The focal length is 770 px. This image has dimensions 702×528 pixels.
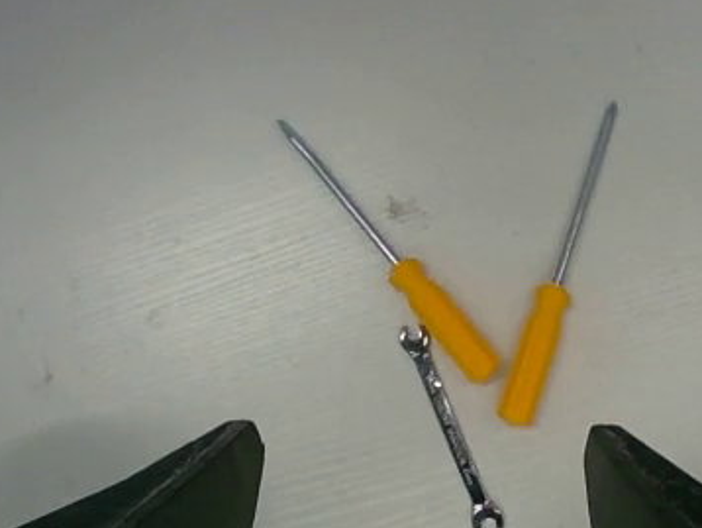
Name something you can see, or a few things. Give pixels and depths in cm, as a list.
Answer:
- small silver wrench (453, 428): 35.9 cm

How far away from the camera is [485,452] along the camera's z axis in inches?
14.04

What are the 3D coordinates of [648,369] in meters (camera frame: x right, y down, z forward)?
(0.142, 0.050, 0.351)

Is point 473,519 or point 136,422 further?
point 136,422

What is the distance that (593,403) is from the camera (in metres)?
0.35

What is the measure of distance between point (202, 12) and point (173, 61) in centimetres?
2.8

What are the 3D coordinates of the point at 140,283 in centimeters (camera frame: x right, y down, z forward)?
(-10.2, 1.1, 39.1)

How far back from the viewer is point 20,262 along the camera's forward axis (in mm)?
401

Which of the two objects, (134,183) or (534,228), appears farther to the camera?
(134,183)

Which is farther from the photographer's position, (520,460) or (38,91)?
(38,91)

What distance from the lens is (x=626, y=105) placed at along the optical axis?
369 millimetres

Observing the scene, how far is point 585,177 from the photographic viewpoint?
36.5 cm

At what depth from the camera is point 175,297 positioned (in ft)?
1.27

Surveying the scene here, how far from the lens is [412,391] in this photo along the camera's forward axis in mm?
365

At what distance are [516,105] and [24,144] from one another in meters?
0.24

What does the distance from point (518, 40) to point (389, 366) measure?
0.17 metres

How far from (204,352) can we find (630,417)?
0.21m

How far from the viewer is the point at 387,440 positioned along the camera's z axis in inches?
14.32
